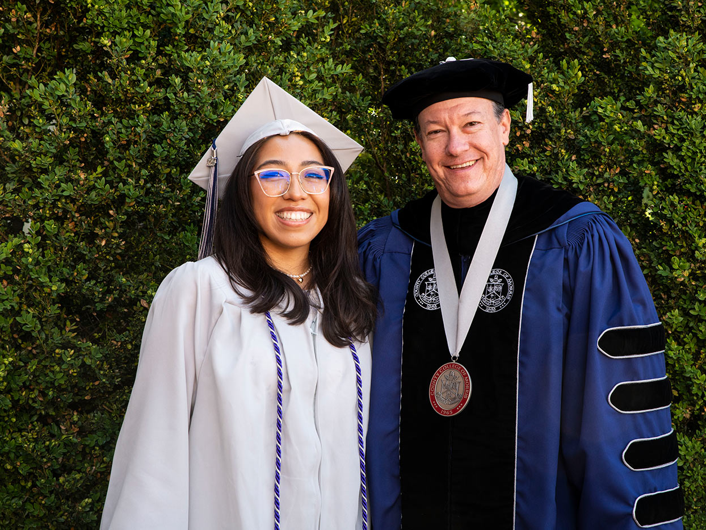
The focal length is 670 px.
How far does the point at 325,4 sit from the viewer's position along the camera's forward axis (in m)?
3.76

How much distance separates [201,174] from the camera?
8.93ft

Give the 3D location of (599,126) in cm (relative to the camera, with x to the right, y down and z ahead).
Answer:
(125, -70, 337)

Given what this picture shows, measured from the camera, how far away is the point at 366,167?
398 cm

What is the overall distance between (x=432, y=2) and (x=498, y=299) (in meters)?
2.10

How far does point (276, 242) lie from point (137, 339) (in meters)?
1.10

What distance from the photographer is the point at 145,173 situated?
3.16 m

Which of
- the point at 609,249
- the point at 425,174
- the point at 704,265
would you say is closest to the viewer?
the point at 609,249

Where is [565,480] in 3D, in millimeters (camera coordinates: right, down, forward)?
(757, 766, 2367)

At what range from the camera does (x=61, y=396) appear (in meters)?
3.11

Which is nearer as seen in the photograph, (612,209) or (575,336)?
(575,336)

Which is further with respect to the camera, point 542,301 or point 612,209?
point 612,209

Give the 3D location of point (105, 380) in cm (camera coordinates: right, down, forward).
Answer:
(-117, 54, 316)

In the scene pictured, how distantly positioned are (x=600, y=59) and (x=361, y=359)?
2.23 m

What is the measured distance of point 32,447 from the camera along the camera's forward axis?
3055mm

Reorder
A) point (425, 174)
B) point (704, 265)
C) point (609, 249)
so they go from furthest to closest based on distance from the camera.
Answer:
point (425, 174) > point (704, 265) > point (609, 249)

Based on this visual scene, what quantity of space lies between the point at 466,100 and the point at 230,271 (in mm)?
1131

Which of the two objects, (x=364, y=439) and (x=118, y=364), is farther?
(x=118, y=364)

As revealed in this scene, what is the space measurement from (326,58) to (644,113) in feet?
5.70

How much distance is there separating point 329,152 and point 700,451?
2249 millimetres

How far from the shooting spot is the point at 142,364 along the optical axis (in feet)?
7.45

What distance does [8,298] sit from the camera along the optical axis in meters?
2.97

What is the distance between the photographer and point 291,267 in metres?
2.63
